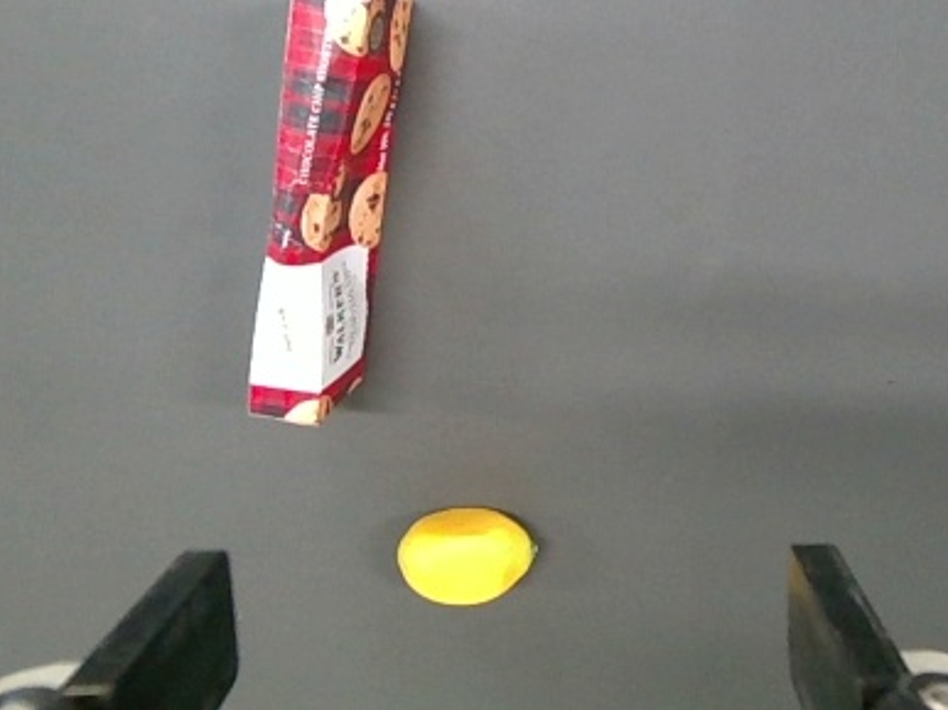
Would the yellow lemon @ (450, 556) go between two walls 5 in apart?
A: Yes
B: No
A

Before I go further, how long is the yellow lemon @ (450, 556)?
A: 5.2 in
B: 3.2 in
B

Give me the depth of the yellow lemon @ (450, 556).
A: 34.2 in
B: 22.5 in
B

